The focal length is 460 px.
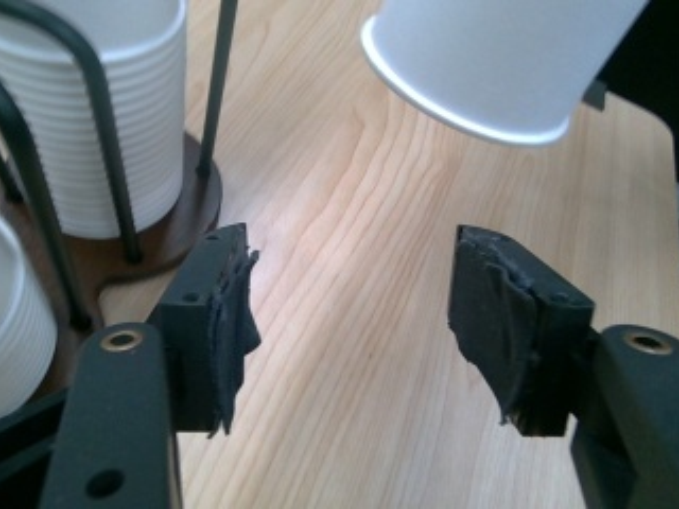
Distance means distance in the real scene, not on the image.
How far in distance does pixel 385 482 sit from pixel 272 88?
0.25 m

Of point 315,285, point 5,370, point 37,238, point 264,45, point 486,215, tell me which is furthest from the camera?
point 264,45

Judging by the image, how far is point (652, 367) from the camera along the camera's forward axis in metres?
0.07

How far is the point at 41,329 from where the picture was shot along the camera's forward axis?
0.520ft

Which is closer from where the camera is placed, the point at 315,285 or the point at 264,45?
the point at 315,285

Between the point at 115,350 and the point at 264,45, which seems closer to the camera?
the point at 115,350

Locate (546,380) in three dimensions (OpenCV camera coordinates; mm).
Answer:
(34, 21, 80)

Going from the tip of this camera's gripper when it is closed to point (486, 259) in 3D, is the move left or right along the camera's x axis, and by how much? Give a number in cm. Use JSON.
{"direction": "right", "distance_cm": 2.7}

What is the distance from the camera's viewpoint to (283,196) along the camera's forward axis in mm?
268

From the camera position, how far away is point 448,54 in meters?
0.13

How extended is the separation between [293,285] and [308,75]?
0.18 meters

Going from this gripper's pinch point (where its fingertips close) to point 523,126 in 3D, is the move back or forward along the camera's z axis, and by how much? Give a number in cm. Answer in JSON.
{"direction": "forward", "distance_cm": 2.9}

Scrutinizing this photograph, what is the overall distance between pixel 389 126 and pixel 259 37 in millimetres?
122

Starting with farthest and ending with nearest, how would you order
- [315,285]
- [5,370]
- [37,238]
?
[315,285], [37,238], [5,370]

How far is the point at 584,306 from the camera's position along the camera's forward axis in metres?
0.08

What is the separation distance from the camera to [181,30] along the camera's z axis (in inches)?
6.30

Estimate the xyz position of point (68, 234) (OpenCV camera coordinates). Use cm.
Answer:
(-12.5, -0.9, 20.3)

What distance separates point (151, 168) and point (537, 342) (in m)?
0.17

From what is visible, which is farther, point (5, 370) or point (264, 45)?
point (264, 45)

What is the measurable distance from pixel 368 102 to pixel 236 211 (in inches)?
5.69

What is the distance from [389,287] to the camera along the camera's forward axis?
255 mm

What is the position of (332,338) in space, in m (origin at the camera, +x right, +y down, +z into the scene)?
(-0.004, 0.041, 0.228)

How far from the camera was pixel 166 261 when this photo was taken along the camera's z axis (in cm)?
21.2

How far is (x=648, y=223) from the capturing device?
0.35 meters

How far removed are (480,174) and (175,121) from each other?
0.22 meters

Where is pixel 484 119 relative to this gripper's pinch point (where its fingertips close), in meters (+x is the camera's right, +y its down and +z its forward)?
(0.041, -0.042, 0.027)

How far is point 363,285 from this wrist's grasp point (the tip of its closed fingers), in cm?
14.0
